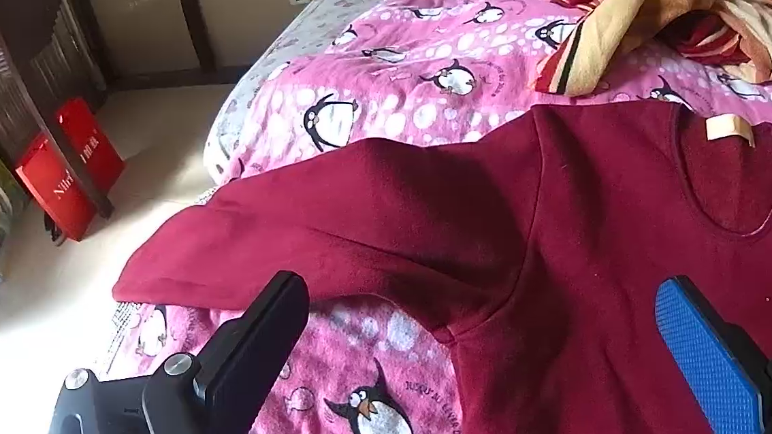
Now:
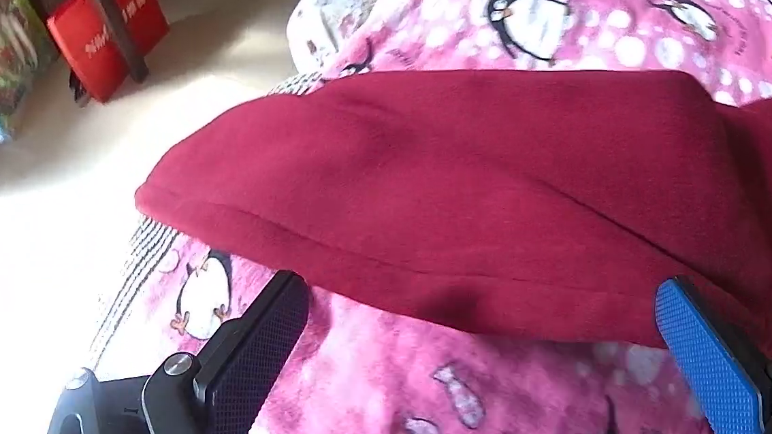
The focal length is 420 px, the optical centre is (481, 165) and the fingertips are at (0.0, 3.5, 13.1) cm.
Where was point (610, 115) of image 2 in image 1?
[333, 178]
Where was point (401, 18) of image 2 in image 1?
[257, 139]
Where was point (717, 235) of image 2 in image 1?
[413, 236]
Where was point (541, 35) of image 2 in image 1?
[338, 130]
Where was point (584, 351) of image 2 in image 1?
[353, 328]
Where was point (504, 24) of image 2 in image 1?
[315, 129]
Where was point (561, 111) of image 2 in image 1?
[310, 182]
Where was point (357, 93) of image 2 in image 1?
[225, 197]
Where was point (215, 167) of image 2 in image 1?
[156, 258]
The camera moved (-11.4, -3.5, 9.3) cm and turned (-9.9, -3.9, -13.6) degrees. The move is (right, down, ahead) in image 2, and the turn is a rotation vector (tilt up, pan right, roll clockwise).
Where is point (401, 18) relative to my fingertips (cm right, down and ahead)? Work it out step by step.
Same point in image 1: (257, 139)
Lens distortion: too large to triangulate
Depth by eye ≈ 25.5 cm
Right of the camera ≈ -5.1 cm
Down from the camera ≈ -9.5 cm
From the fingertips = (right, down, depth) − fingertips = (-5.1, -9.5, 25.5) − (0.0, 3.5, 13.1) = (-5.1, -13.0, 12.4) cm
If I closed now, would that point be between the fingertips? no
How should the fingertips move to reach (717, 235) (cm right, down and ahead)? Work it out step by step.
Same point in image 1: (413, 236)
Lens distortion: too large to triangulate
Depth by eye ≈ 13.9 cm
Right of the camera ≈ 8.9 cm
Down from the camera ≈ 2.6 cm
From the fingertips = (right, down, depth) − fingertips = (8.9, 2.6, 13.9) − (0.0, 3.5, 13.1) = (8.9, -0.9, 0.8) cm
If I closed now, would that point be between the fingertips? no
